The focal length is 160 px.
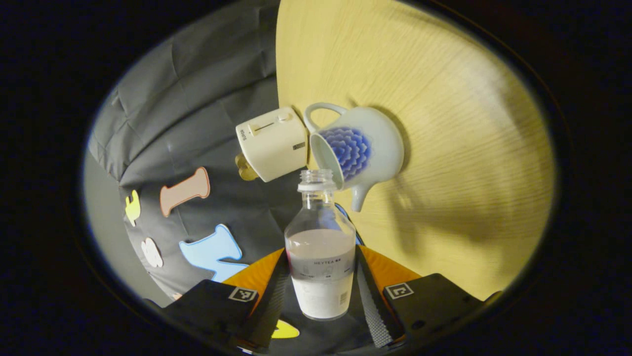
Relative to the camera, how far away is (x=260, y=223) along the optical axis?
52.1 cm

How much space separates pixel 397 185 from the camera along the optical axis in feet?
0.551

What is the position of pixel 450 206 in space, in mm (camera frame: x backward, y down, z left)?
(-103, 27, -122)

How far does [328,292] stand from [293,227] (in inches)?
3.02

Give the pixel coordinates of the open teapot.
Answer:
(358, 148)

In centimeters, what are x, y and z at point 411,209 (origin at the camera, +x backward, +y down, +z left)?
(-16.1, 4.0, -11.2)

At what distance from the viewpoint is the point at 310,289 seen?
107mm

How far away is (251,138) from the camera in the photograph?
1.035 ft

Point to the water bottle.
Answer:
(321, 257)

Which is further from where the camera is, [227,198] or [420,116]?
[227,198]

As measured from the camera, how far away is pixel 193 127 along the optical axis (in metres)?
0.435

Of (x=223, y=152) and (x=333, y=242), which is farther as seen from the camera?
(x=223, y=152)

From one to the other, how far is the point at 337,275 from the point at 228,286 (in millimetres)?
85

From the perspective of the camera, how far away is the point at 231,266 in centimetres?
45.8

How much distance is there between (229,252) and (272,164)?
42.3cm

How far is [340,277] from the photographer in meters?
0.109

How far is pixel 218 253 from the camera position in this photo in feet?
1.523

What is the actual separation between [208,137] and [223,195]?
0.277 metres

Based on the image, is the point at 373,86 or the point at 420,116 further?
the point at 373,86
